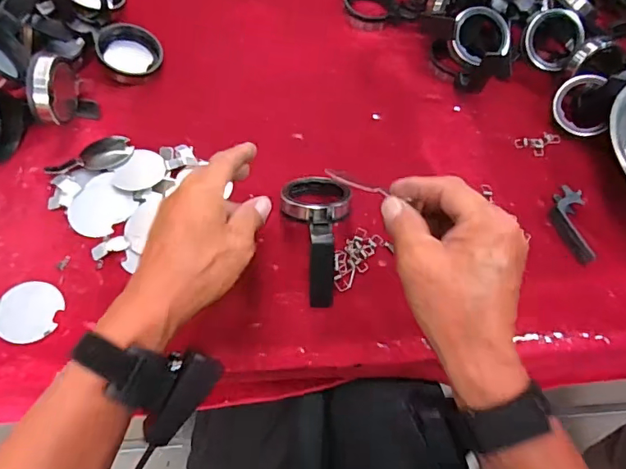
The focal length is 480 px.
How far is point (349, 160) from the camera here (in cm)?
52.8

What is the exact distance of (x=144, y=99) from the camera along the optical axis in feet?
1.78

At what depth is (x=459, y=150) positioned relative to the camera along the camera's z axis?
21.26 inches

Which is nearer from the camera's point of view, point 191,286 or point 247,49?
point 191,286

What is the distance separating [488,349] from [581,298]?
243 mm

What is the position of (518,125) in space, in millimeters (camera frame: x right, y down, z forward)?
(239, -126, 558)

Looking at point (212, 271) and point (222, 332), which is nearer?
point (212, 271)

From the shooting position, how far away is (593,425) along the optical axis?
962 mm

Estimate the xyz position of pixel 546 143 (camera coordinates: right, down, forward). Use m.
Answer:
(0.267, -0.103, 0.548)

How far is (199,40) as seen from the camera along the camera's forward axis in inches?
23.62

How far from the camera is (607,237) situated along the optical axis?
0.49 m

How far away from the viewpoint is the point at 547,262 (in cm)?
47.3

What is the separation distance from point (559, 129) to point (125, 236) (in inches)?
19.18

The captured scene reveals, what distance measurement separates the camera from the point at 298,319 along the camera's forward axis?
0.43 meters

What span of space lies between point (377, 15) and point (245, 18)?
0.17 meters

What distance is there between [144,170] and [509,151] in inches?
15.63

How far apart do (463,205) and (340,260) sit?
0.17 metres

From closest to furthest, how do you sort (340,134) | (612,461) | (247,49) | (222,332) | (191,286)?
1. (191,286)
2. (222,332)
3. (340,134)
4. (247,49)
5. (612,461)

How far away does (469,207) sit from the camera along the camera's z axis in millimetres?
308

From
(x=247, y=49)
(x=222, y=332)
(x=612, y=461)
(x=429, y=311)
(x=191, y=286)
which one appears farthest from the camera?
(x=612, y=461)

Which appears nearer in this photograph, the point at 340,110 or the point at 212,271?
the point at 212,271

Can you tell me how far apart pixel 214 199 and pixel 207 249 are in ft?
0.14

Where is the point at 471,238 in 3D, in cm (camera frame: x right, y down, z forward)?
(9.8, 0.2, 29.8)
